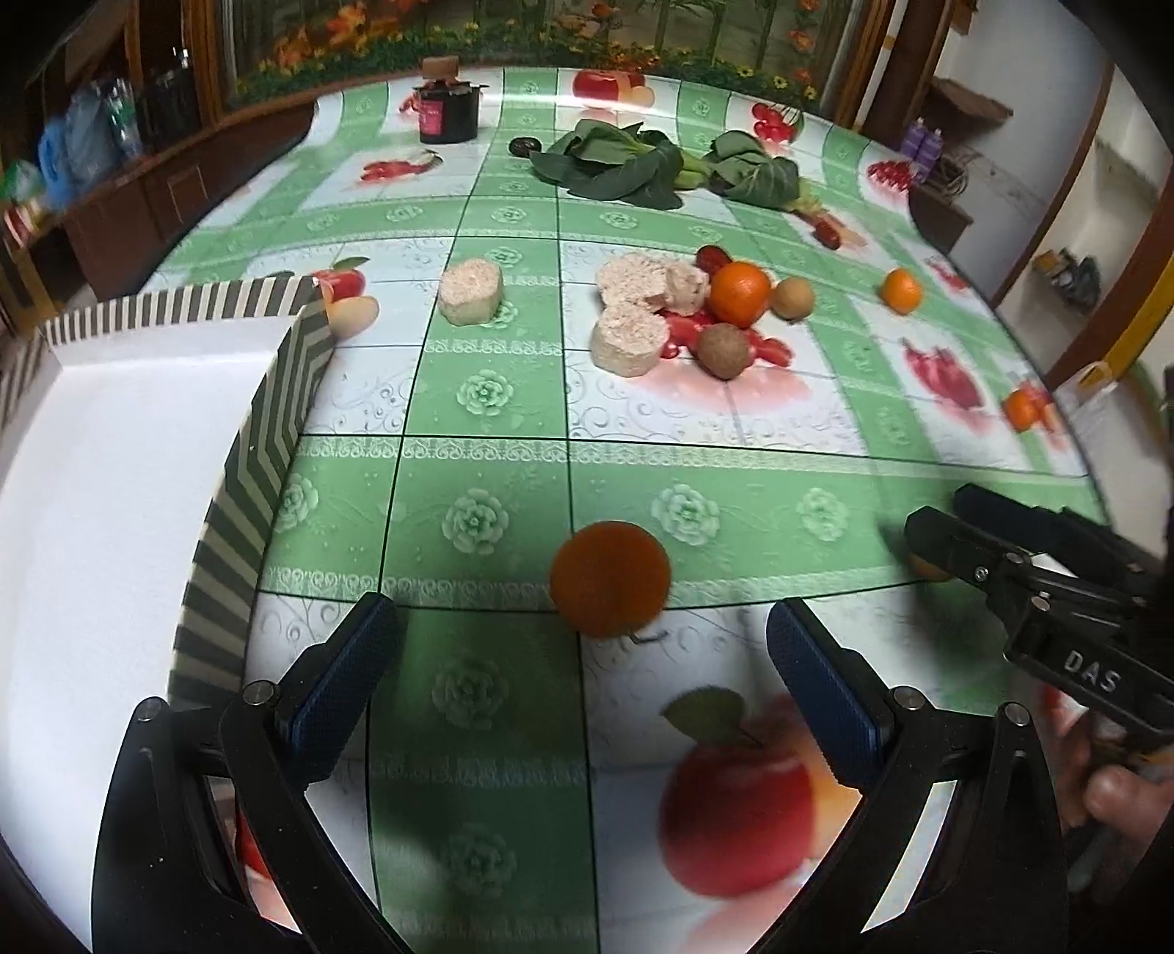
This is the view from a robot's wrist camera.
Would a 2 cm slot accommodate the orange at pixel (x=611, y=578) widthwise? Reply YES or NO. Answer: NO
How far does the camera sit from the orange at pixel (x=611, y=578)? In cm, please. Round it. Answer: 11 cm
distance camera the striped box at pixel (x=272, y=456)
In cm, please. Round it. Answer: 12 cm
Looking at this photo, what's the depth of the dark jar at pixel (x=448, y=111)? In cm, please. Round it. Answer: 29 cm
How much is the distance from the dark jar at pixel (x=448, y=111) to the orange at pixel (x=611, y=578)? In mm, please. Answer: 421 mm
